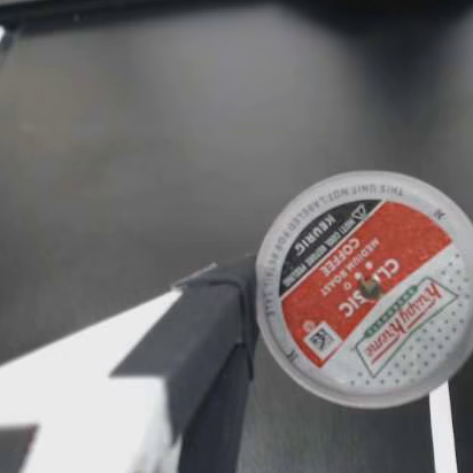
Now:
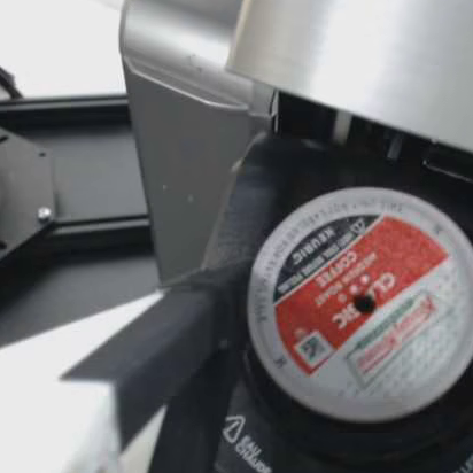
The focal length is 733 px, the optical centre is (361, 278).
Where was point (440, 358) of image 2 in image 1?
moved
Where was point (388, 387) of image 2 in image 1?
moved
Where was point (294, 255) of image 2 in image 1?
moved
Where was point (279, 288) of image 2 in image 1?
moved
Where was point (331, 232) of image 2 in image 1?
moved
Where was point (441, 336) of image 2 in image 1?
moved
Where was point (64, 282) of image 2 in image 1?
out of view
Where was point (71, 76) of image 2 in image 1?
out of view
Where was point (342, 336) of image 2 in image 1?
moved
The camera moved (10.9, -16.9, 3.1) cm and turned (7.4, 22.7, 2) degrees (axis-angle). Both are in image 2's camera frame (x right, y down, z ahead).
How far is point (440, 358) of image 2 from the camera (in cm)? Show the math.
In image 1: it moved, so can't triangulate
Estimated depth ≈ 11.9 cm
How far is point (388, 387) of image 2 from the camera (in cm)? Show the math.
In image 1: it moved, so can't triangulate
Estimated depth ≈ 11.9 cm
